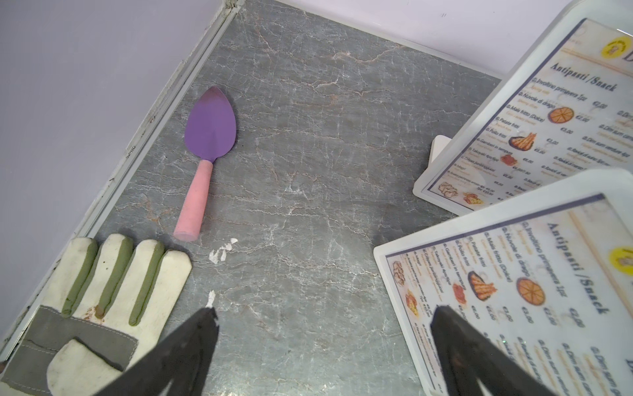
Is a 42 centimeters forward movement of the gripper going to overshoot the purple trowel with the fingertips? Yes.
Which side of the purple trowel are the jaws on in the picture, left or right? right
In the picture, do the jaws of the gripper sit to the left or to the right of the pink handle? right
